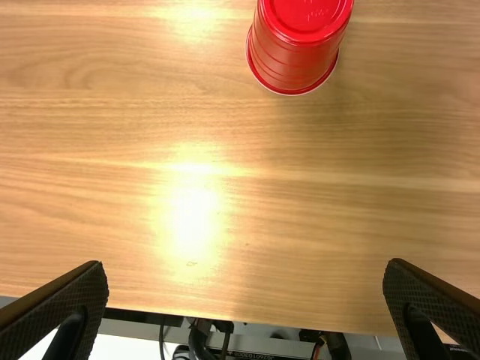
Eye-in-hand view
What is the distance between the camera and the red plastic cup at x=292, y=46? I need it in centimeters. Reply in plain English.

About 20.5cm.

